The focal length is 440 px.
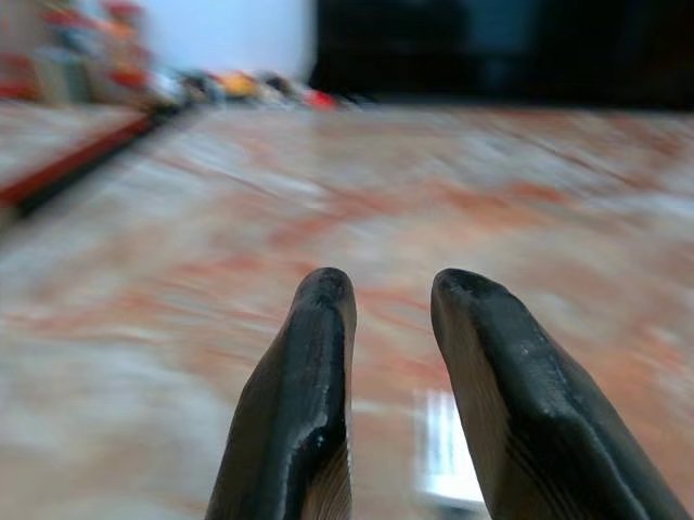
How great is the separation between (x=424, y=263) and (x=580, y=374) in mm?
258

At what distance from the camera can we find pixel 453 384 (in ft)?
0.292

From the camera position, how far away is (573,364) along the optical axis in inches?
2.49

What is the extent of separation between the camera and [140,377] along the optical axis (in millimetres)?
215

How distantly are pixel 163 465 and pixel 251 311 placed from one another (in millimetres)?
104

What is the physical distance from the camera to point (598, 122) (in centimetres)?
88.6

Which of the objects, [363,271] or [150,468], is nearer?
[150,468]

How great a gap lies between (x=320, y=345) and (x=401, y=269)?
0.815 ft

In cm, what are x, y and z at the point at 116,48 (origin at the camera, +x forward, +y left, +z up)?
(108.5, 57.9, 51.4)

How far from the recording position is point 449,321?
8.8cm

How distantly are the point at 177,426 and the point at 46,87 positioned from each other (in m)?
1.141

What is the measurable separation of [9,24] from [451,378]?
1.302 meters

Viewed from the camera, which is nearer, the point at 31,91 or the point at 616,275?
the point at 616,275

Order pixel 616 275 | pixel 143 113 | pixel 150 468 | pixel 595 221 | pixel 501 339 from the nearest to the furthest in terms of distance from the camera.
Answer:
pixel 501 339
pixel 150 468
pixel 616 275
pixel 595 221
pixel 143 113

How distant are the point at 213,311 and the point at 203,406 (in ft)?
0.242

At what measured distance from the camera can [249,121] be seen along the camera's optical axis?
0.870 metres

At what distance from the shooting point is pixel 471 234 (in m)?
0.362

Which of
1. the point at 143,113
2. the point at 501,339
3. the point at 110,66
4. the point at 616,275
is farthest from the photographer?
the point at 110,66

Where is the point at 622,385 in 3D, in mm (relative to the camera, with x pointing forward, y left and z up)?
(215, -135, -64)

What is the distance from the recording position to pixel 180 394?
206mm

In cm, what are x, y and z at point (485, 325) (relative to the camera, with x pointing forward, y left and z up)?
(7.1, -2.2, -1.1)

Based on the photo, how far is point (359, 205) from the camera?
41.4 cm

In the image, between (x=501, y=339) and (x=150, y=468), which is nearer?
(x=501, y=339)
